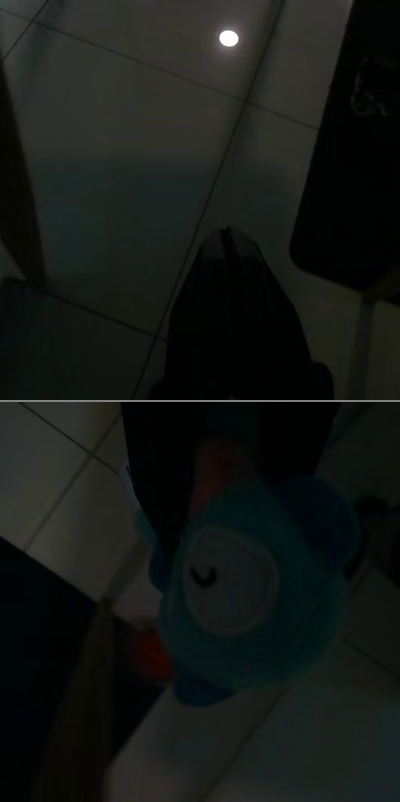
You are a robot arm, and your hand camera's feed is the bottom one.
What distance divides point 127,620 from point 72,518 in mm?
242

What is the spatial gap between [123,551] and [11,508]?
0.252m

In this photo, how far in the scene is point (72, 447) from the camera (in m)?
0.677

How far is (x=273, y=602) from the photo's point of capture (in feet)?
0.252

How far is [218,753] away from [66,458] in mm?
721

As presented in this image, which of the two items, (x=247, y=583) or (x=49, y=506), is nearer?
(x=247, y=583)

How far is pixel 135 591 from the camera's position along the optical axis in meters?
0.695

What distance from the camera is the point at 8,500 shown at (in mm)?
671

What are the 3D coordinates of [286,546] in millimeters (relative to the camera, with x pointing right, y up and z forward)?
(20, 13, 76)

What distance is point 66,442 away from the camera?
67.6cm

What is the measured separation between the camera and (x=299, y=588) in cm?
7.5

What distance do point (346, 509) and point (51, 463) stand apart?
2.436 ft

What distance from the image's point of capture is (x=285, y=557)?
0.076 metres

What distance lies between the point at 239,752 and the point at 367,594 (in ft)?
1.459

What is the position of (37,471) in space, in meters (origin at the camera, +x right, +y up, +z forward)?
(-0.338, 0.272, 0.674)

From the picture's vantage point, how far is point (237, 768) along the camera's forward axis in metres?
0.749

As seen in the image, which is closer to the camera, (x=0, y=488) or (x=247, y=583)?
(x=247, y=583)

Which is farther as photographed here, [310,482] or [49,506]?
[49,506]

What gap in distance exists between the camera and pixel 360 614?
0.718 m

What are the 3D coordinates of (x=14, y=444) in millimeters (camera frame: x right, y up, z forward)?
(-386, 327, 669)

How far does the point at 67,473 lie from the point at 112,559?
0.661 ft
